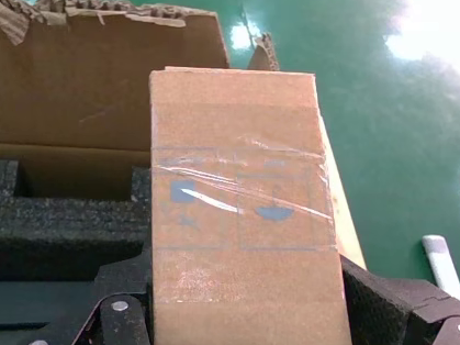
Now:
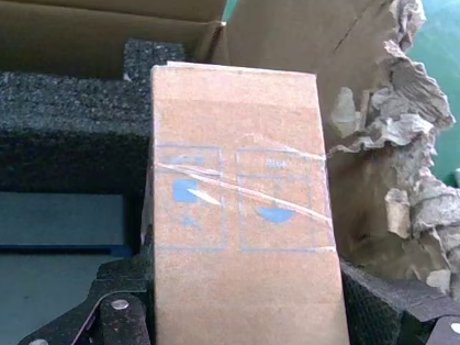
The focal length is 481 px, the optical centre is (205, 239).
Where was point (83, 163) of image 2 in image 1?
[101, 260]
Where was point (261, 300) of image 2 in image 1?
moved
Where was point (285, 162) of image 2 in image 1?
moved
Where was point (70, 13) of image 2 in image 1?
[92, 152]
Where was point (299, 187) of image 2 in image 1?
moved
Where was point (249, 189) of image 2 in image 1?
moved
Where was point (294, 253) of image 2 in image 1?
moved
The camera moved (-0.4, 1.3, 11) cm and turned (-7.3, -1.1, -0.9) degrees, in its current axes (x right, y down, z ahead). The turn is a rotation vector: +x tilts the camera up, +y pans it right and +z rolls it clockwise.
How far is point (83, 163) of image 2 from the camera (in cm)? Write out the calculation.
In image 1: (101, 260)
Lens distortion: small
With the camera's turn undone = (101, 260) rotated by (7.3, 1.1, 0.9) degrees = (111, 197)
Shift in y = 197 - 163 = 34 px
Pixels from centre = 197 - 239 = -42 px
Depth = (focal length · move down - pixels from centre · move ahead) / shift = (481 · 1.3 - (-42) · 11) / 34 = (625.3 - (-462)) / 34 = 1087.3 / 34 = 32.0 cm
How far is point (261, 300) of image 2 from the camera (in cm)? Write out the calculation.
In image 1: it moved, so can't triangulate
Estimated depth ≈ 12.4 cm
